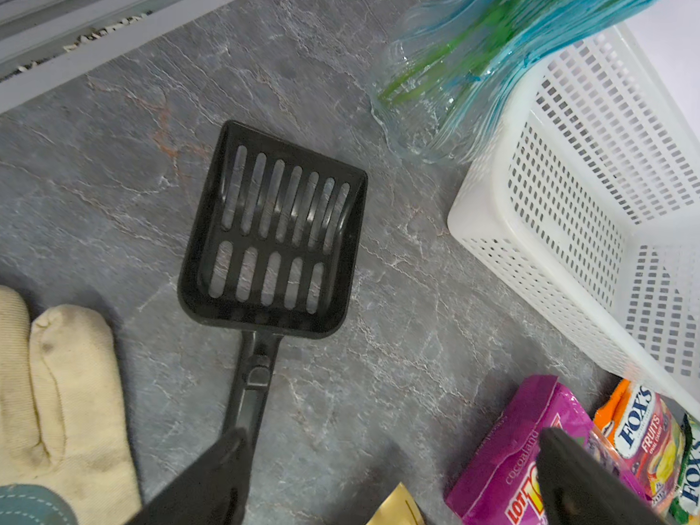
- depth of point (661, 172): 35 centimetres.
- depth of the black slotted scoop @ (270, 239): 23 centimetres.
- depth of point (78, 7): 24 centimetres.
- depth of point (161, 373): 21 centimetres.
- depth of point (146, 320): 21 centimetres.
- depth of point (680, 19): 29 centimetres.
